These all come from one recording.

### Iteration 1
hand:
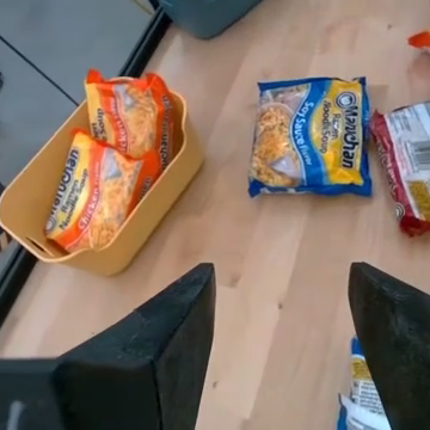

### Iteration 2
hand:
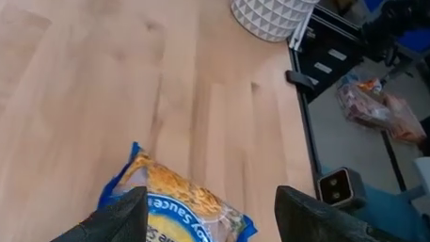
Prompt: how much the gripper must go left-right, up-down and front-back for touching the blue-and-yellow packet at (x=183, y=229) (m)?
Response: 0.012 m left / 0.083 m down / 0.108 m forward.

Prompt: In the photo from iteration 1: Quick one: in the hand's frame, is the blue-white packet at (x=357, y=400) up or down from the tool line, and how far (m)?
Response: 0.139 m down.

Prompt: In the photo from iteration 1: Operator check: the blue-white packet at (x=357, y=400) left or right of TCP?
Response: Right.

